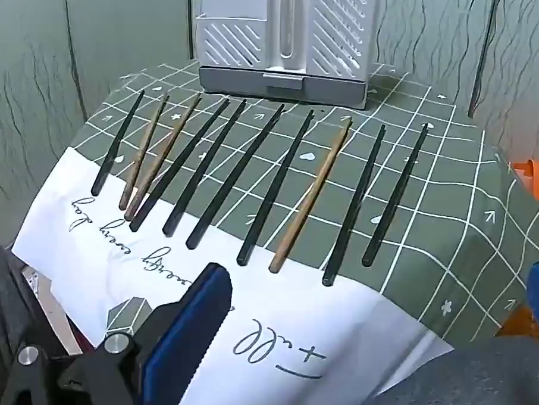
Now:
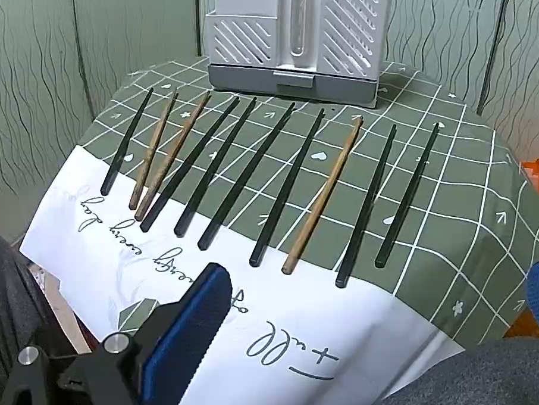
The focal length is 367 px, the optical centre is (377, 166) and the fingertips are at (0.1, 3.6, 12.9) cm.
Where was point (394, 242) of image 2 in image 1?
[381, 241]
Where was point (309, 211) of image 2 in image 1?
[296, 210]
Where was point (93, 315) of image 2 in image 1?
[83, 315]
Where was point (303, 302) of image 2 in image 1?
[290, 301]
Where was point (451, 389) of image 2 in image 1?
[439, 388]
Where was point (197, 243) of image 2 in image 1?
[185, 243]
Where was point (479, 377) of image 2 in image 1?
[466, 375]
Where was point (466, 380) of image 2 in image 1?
[453, 378]
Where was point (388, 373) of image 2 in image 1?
[377, 371]
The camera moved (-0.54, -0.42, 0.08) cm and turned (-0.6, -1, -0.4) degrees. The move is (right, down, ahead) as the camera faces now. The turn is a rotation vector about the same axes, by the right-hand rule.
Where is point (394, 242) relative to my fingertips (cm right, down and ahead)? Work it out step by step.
Match in image 1: (381, 241)
Lens distortion: small
Without the rotation = (381, 241) rotated by (0.6, 1, 0.4) degrees = (387, 237)
Shift in x = 387 - 394 = -7 px, too small to triangulate
Depth ~ 29.1 cm
Right of the camera ~ 1.4 cm
Down from the camera ~ 6.2 cm
Offset = (right, down, depth) - fingertips = (1.4, 6.2, 29.1) - (0.1, 3.6, 12.9) = (1.3, 2.6, 16.2) cm
Would closing now pinch that exact spot? no
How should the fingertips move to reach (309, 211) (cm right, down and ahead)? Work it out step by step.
Match in image 1: (296, 210)
Lens distortion: small
Without the rotation = (296, 210) rotated by (0.6, 1, 0.4) degrees = (302, 205)
Shift in x = 302 - 309 = -7 px, too small to triangulate
Depth ~ 30.9 cm
Right of the camera = (x - centre x) * depth / focal length = (309 - 377) * 30.9 / 367 = -5.7 cm
Down from the camera = (y - centre y) * depth / focal length = (211 - 166) * 30.9 / 367 = 3.8 cm
Offset = (right, down, depth) - fingertips = (-5.7, 3.8, 30.9) - (0.1, 3.6, 12.9) = (-5.8, 0.2, 18.0) cm
Would closing now pinch that exact spot? no
